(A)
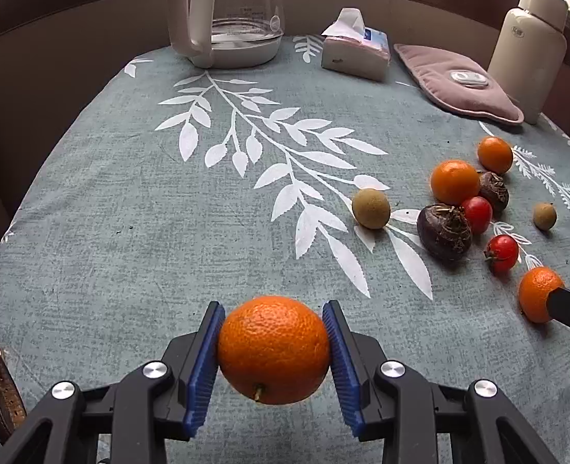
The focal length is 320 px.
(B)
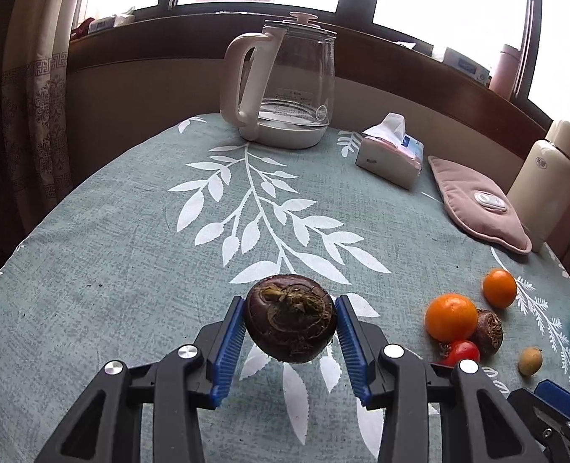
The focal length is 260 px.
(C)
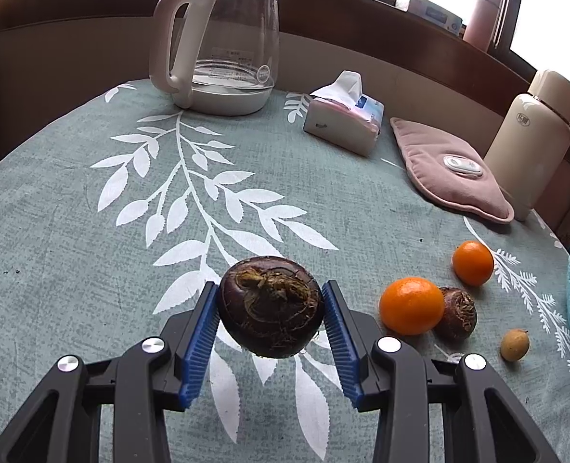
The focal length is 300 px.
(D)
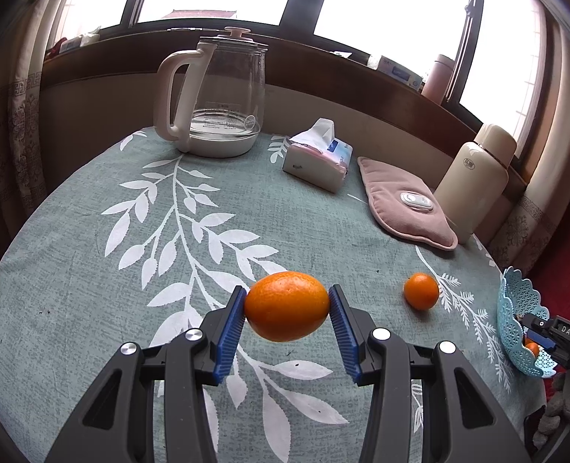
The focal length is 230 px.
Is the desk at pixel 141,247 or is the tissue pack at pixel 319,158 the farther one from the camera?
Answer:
the tissue pack
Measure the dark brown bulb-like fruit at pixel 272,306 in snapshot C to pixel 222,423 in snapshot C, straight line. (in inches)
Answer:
Roughly 2.6 in in a straight line.
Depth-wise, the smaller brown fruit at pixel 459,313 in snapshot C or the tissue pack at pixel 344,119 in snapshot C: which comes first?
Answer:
It's the smaller brown fruit.
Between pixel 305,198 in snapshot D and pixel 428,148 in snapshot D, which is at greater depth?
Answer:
Pixel 428,148 in snapshot D is the farther one.
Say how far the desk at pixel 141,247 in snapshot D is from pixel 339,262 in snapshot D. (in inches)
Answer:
Somewhere around 7.5 in.
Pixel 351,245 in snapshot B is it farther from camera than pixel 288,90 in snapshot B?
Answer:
nope
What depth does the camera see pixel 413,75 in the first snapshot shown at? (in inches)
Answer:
15.8 in.
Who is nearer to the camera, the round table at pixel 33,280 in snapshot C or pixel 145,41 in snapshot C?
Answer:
The round table at pixel 33,280 in snapshot C is nearer the lens.
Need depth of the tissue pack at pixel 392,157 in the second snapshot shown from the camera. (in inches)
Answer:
Close to 12.9 in.
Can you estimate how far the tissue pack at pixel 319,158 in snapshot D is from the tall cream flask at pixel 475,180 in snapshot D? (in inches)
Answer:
Roughly 11.6 in.
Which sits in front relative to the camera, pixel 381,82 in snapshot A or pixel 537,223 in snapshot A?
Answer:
Pixel 537,223 in snapshot A is closest.
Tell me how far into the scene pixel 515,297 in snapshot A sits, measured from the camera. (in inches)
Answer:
That's 7.3 in.
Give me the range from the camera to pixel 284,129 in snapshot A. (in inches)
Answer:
That's 11.0 in.
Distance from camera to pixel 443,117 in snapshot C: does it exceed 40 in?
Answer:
nope
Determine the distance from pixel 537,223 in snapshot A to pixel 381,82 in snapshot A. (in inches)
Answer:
10.8 in or so.
